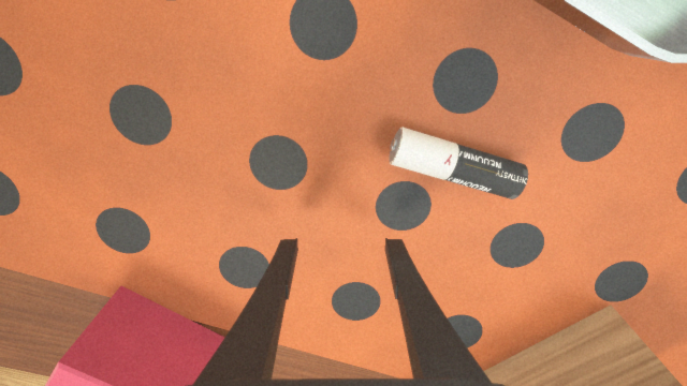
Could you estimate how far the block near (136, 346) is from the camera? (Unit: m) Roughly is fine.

0.16m

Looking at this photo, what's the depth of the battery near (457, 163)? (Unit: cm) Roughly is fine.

14cm

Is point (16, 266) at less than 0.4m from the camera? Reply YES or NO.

YES

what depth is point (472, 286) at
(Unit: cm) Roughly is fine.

18cm

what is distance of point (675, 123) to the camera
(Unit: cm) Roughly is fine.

15cm

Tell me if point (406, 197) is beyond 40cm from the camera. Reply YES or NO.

NO

